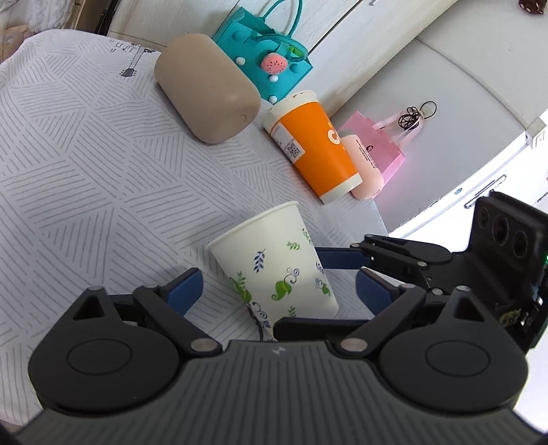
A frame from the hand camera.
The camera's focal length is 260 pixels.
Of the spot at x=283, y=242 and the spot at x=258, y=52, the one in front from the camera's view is the spot at x=283, y=242.
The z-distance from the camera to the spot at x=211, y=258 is 7.1 in.
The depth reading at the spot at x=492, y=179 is 26.8 in.
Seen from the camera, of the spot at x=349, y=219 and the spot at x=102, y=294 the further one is the spot at x=349, y=219.
